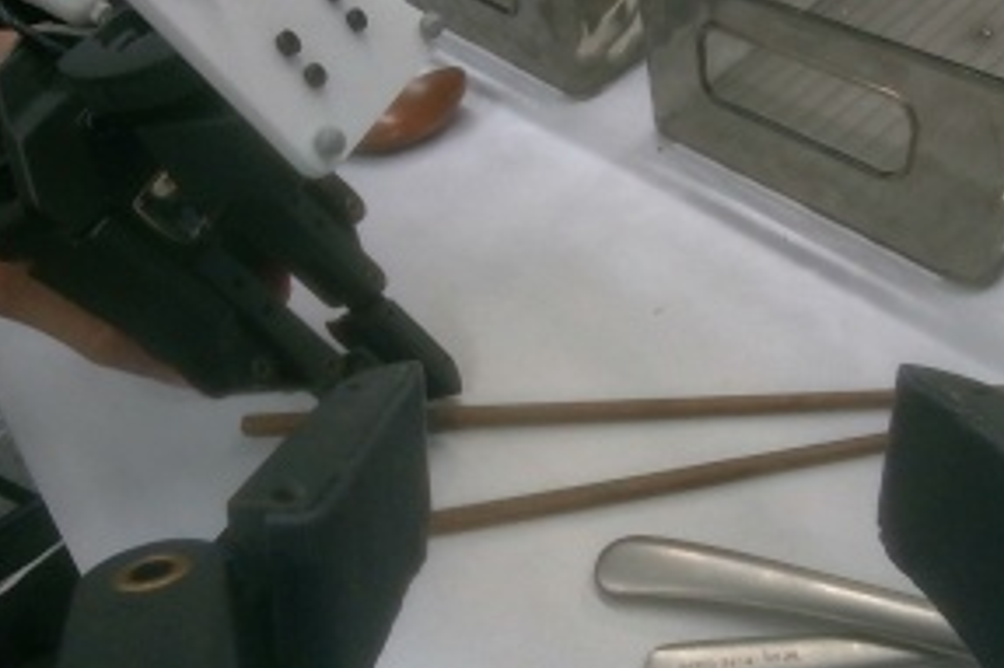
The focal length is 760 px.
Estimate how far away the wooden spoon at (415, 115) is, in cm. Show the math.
Physical span ≈ 5.2 cm
Opposite edges: (378, 152), (460, 71)
Apparent span = sqrt((460 - 378)^2 + (152 - 71)^2) = 115 px
Distance = focal length * physical span / apparent span = 760 * 5.2 / 115 = 34.4 cm
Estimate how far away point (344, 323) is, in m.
0.23
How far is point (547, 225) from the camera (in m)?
0.30
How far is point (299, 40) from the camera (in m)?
0.15
